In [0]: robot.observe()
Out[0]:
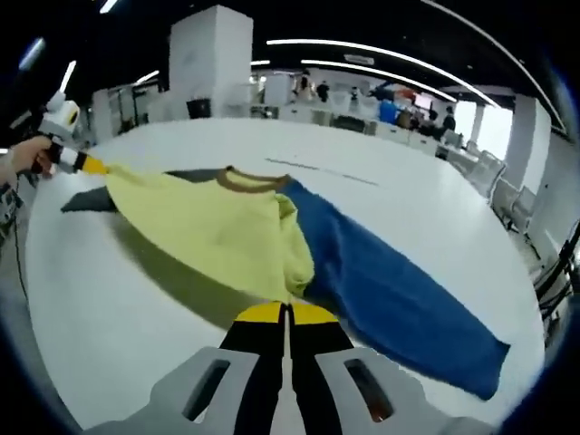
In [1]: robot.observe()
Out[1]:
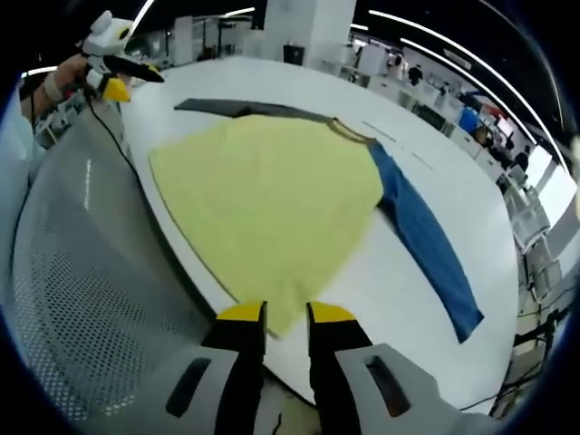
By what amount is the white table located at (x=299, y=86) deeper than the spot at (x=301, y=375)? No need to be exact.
Estimated 0.53 metres.

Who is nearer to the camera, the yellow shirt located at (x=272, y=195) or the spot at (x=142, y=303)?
The nearer one is the spot at (x=142, y=303).

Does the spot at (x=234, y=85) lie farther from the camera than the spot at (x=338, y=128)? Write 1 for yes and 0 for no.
1

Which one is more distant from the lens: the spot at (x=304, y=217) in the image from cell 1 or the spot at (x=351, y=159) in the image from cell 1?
the spot at (x=351, y=159) in the image from cell 1

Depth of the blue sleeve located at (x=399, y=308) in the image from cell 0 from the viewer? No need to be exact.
About 0.15 metres.

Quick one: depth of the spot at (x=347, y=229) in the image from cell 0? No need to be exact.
I'd say 0.23 metres.

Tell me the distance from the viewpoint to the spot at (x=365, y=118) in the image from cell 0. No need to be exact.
Roughly 1.84 metres from the viewpoint.

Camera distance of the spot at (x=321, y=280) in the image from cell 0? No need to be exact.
The spot at (x=321, y=280) in the image from cell 0 sits about 0.17 metres away.

